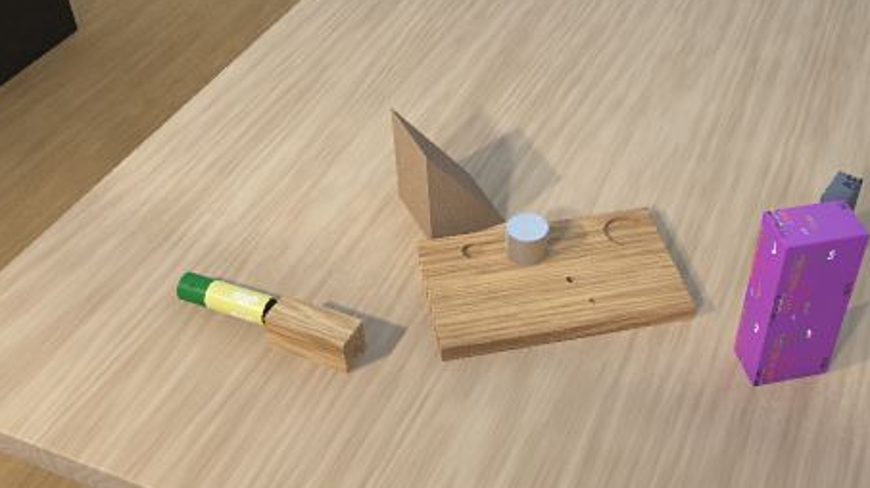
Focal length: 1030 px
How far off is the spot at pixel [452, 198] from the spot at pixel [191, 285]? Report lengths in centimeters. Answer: 19.6
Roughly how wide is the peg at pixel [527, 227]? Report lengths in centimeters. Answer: 3.0
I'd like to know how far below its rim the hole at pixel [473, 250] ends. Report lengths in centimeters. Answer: 0.4
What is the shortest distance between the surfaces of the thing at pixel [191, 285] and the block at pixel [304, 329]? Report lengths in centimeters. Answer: 1.0
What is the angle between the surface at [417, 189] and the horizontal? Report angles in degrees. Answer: 90
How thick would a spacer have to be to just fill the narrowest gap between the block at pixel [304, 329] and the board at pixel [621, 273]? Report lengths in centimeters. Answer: 4.9
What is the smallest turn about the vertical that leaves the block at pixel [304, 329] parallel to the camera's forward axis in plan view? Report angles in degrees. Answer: 60
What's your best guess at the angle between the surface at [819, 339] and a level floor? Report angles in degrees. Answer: 90
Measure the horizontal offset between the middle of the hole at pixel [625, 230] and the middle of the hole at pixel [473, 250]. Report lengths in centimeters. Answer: 11.6
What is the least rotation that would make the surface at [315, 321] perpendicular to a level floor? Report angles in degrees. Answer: 90
